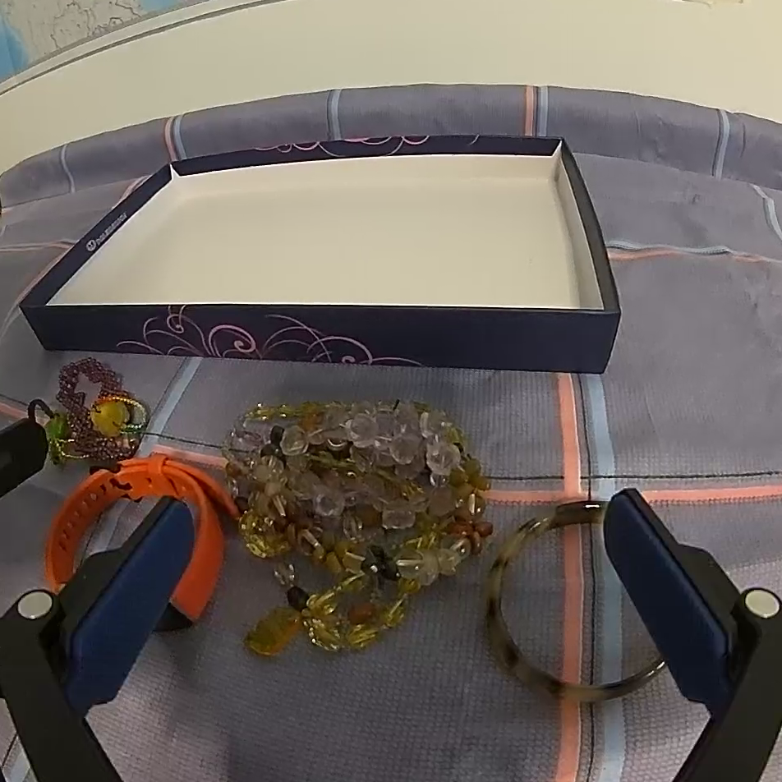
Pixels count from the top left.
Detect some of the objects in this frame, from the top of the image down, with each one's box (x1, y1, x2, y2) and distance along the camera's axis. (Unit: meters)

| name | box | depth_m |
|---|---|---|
| dark blue box | [21, 136, 619, 373] | 0.258 |
| beaded bracelet | [29, 356, 149, 465] | 0.185 |
| beaded bracelet | [223, 401, 492, 656] | 0.147 |
| orange wristband | [44, 454, 238, 621] | 0.157 |
| tortoiseshell bangle | [485, 502, 665, 703] | 0.118 |

